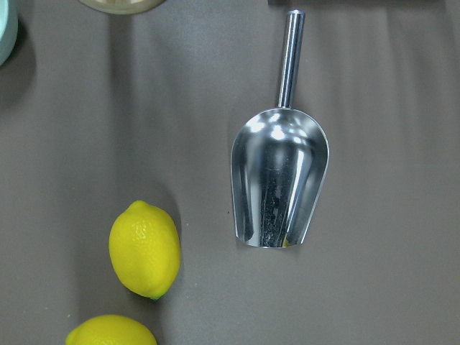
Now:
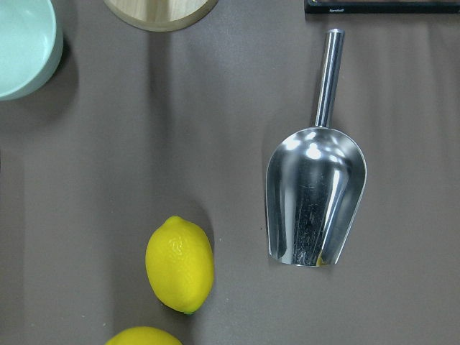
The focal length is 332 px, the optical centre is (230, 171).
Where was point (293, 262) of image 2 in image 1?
[261, 245]
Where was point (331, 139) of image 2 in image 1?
[295, 120]
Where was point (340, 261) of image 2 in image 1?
[306, 241]
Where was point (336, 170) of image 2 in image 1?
[300, 152]
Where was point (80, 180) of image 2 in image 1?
[40, 168]
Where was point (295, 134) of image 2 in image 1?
[259, 116]
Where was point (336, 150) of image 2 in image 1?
[299, 131]
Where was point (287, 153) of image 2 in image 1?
[252, 135]
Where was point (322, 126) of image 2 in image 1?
[285, 106]
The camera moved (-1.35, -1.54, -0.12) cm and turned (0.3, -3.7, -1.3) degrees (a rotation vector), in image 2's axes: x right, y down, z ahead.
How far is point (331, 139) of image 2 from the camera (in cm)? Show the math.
In image 1: (295, 120)
Lens distortion: small
With the camera's turn undone = (295, 120) rotated by (-0.3, 3.7, 1.3) degrees = (319, 123)
Shift in y = 123 − 139 = -16 px
Pixels from centre = 123 − 171 = -48 px
Depth = (focal length × move down − pixels from centre × move ahead) ÷ shift = (332 × (-1.54) − (-48) × (-0.12)) ÷ (-16) = (-511.28 − 5.76) ÷ (-16) = -517.04 ÷ (-16) = 32.3 cm
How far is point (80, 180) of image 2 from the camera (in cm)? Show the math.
In image 1: (40, 168)
Lens distortion: small
With the camera's turn undone = (40, 168) rotated by (-0.3, 3.7, 1.3) degrees = (68, 166)
Shift in y = 166 − 180 = -14 px
Pixels from centre = 166 − 171 = -5 px
Depth = (focal length × move down − pixels from centre × move ahead) ÷ shift = (332 × (-1.54) − (-5) × (-0.12)) ÷ (-14) = (-511.28 − 0.6) ÷ (-14) = -511.88 ÷ (-14) = 36.6 cm
